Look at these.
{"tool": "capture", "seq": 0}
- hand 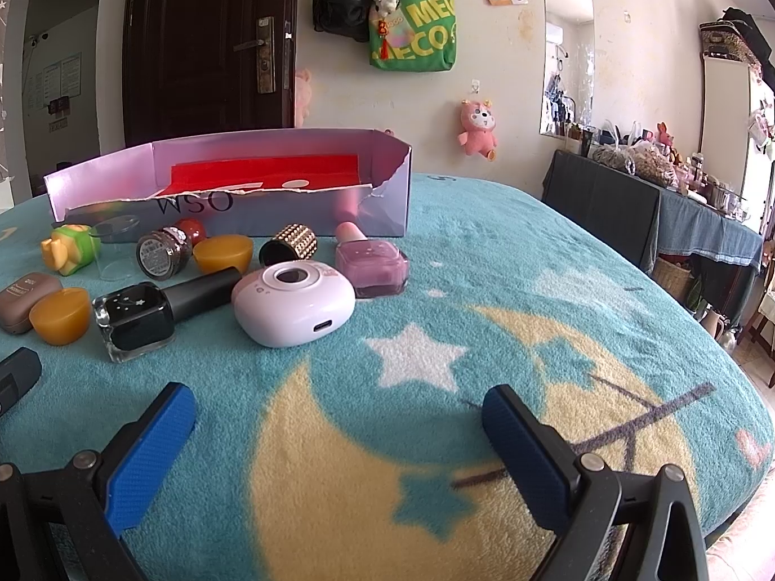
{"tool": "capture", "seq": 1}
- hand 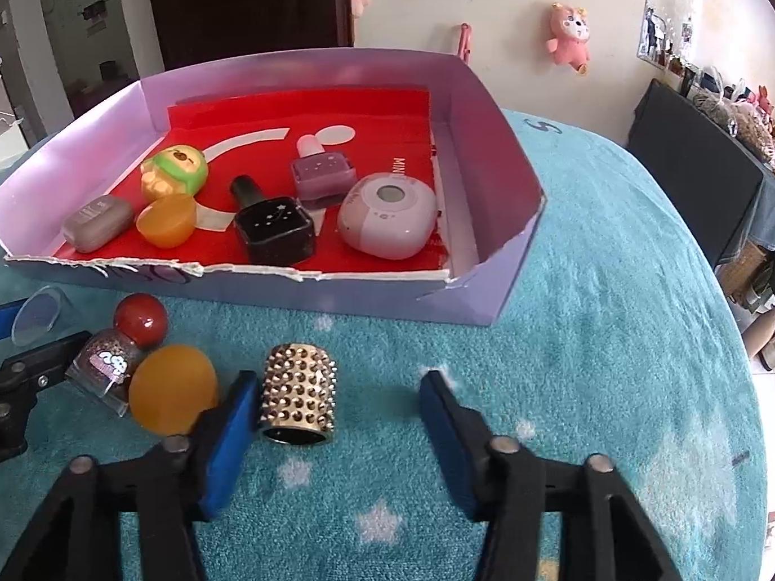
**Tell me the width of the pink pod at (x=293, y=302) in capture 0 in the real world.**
4.8 cm

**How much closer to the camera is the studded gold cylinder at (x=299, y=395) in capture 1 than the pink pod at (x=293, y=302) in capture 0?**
2.7 cm

